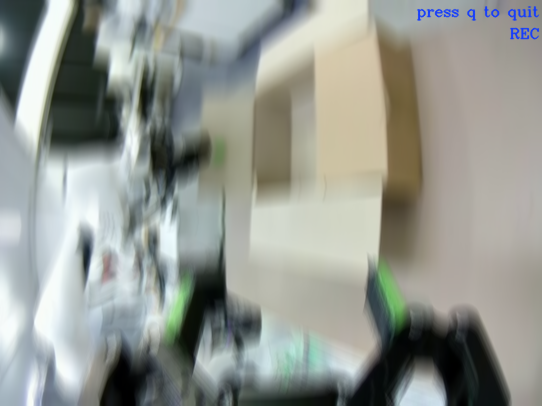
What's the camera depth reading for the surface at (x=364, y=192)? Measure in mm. 419 millimeters.
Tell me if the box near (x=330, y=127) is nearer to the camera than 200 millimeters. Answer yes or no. No.
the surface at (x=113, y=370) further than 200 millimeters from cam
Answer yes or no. No.
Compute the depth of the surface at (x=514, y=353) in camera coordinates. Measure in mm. 291 millimeters.
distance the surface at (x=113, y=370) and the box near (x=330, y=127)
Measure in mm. 453 millimeters.
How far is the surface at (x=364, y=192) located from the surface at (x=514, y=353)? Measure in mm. 324 millimeters.
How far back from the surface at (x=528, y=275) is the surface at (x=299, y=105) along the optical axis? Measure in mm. 412 millimeters.
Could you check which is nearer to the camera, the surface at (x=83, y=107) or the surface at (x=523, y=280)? The surface at (x=523, y=280).
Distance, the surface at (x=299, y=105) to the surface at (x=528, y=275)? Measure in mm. 594 millimeters.
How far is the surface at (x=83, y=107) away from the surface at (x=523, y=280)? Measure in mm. 5823 millimeters.
